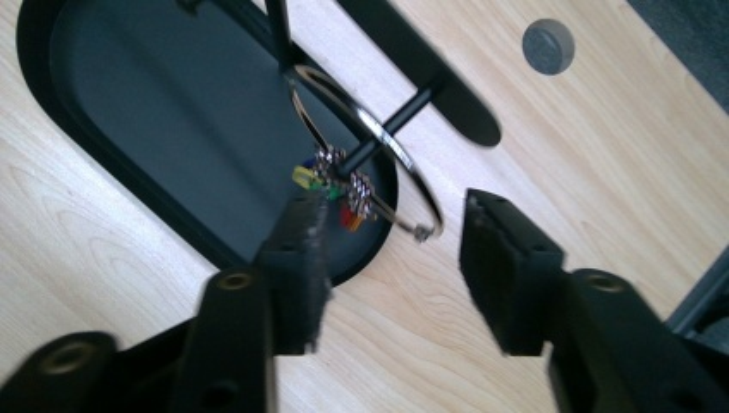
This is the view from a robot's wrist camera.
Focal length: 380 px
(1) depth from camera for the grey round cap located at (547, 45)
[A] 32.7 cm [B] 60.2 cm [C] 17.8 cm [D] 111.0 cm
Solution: [A] 32.7 cm
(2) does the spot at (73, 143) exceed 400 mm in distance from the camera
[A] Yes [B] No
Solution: [B] No
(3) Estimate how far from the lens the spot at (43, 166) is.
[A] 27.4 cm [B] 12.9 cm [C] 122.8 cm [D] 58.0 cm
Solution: [A] 27.4 cm
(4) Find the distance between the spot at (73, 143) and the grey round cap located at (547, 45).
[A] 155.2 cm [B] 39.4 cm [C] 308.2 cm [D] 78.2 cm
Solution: [B] 39.4 cm
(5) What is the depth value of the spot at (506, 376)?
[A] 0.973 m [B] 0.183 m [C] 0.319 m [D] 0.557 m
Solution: [C] 0.319 m
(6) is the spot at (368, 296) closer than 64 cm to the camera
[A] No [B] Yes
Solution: [B] Yes
